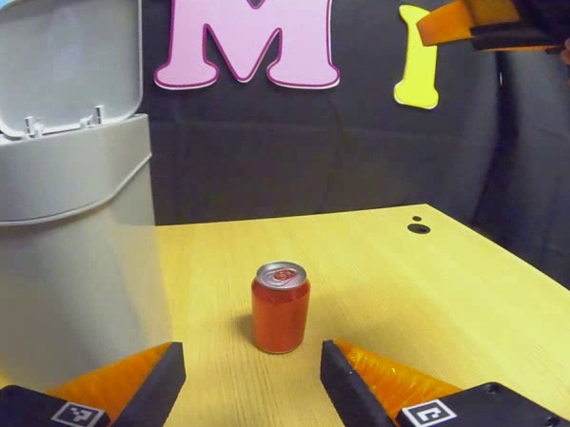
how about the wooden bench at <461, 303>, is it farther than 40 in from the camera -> No
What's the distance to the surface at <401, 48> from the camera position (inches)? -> Approximately 21.9 in
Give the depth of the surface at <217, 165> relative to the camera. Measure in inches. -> Approximately 23.6 in
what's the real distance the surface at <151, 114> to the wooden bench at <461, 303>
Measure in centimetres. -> Approximately 66.1 cm
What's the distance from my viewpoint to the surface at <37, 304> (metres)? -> Approximately 0.135 m
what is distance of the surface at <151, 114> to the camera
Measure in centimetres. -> Approximately 49.8 cm
